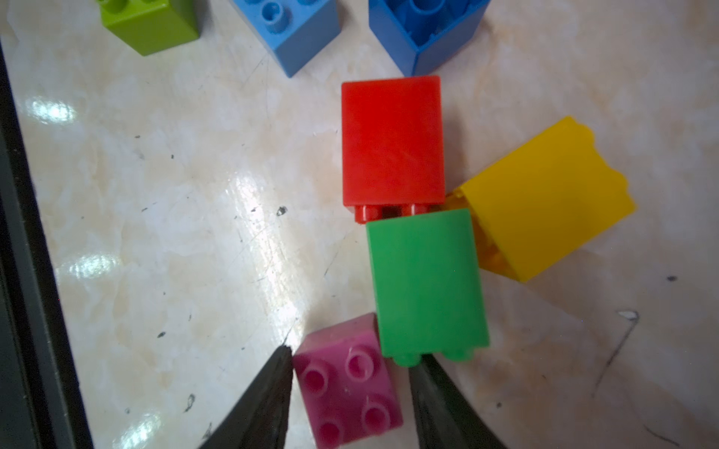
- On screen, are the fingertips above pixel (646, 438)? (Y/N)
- Y.
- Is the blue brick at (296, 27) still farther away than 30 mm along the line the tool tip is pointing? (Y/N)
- Y
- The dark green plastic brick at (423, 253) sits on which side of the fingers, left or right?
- Should be right.
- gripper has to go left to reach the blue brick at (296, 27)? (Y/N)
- Y
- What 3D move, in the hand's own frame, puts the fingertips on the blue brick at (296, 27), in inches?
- The gripper should go 0.9 in left, 4.2 in up and 2.2 in forward.
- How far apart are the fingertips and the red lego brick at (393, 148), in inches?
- 2.9 in from the fingertips.
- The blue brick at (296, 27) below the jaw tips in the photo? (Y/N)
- N.
